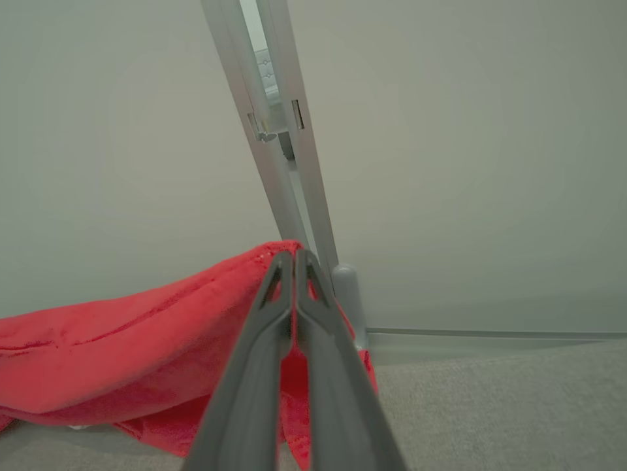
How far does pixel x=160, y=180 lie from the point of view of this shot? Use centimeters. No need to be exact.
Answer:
43 centimeters
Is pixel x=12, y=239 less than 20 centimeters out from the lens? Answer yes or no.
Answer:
no
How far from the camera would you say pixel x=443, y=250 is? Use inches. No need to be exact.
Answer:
20 inches
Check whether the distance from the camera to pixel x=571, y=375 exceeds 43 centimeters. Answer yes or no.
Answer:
no
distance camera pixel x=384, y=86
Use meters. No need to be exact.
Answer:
0.37 meters
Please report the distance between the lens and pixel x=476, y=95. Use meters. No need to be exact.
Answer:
0.38 meters
